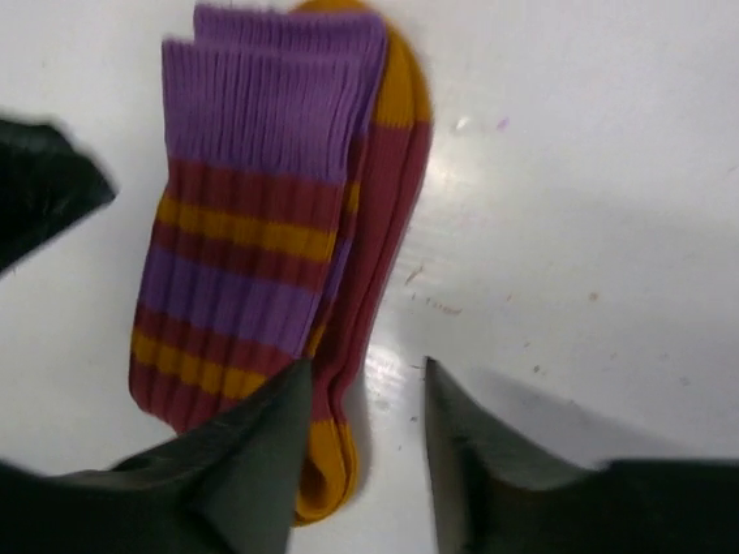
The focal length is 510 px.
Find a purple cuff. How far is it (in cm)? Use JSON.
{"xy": [246, 110], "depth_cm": 17.6}
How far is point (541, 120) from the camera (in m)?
0.175
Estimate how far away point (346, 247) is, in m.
0.177
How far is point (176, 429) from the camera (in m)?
0.195
